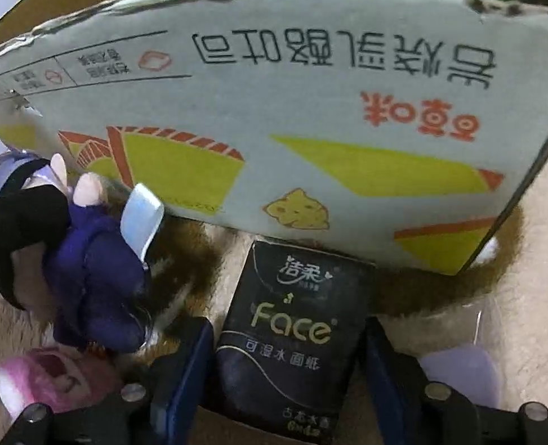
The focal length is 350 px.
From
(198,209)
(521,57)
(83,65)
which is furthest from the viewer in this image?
(198,209)

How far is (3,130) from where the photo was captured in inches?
5.27

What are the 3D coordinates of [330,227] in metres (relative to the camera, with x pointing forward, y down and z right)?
(0.118, 0.002, 0.019)

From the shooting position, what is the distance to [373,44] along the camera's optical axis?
0.166ft

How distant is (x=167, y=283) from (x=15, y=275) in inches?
2.72

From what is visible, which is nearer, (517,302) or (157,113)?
(157,113)

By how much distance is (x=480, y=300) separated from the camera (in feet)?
0.374

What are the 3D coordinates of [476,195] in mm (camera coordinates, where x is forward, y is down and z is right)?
(76, -7, 50)

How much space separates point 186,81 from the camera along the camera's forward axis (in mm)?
73

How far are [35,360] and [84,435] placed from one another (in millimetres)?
40

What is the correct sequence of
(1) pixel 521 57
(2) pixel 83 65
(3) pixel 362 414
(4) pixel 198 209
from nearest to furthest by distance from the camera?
(1) pixel 521 57 < (2) pixel 83 65 < (3) pixel 362 414 < (4) pixel 198 209

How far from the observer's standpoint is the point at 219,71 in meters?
0.067

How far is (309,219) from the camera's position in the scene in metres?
0.118

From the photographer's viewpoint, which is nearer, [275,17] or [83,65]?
[275,17]

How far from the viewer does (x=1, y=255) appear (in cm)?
9.7

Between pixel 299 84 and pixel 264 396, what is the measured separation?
8.7cm

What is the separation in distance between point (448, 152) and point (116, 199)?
154 millimetres

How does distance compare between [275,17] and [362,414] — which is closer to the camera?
[275,17]

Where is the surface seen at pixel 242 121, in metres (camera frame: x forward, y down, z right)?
(0.081, -0.024, -0.008)

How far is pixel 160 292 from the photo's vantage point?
0.491 ft

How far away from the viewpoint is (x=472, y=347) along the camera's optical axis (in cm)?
9.6

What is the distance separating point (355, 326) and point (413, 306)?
31 mm

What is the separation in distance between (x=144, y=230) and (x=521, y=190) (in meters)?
0.116
